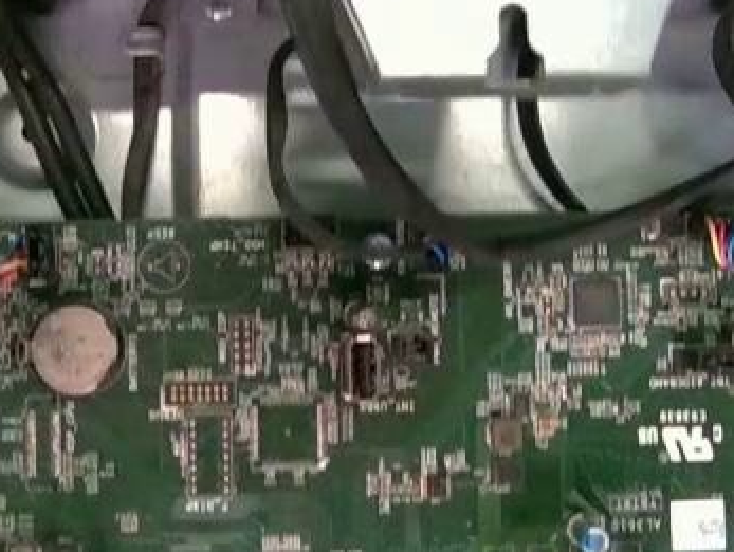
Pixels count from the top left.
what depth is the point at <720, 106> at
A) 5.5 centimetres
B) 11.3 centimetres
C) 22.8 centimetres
C)
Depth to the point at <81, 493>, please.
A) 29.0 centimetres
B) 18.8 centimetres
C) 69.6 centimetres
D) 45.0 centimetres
B)
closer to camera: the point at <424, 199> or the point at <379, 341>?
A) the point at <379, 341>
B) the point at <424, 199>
B)
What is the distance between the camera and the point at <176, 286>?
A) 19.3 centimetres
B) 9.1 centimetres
A)
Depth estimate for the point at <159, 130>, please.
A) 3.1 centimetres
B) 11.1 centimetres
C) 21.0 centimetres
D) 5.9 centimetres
C)
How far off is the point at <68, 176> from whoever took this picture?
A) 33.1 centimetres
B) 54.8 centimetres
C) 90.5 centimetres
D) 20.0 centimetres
D)
